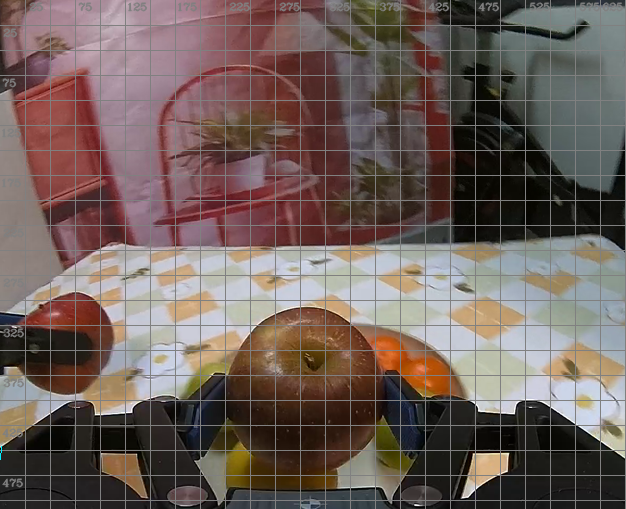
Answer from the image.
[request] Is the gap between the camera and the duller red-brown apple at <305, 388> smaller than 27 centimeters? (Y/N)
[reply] Y
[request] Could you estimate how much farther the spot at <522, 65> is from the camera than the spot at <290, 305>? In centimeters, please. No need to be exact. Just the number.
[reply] 82
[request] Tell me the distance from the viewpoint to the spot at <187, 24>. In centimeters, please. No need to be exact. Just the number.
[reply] 83
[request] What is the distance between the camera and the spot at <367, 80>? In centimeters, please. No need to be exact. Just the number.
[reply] 108
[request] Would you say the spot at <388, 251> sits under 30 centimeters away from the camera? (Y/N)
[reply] N
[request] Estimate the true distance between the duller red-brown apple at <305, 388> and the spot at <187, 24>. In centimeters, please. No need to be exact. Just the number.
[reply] 99
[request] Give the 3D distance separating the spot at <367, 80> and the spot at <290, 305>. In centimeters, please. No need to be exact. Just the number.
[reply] 89
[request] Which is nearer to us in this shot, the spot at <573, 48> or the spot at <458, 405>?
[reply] spot at <458, 405>
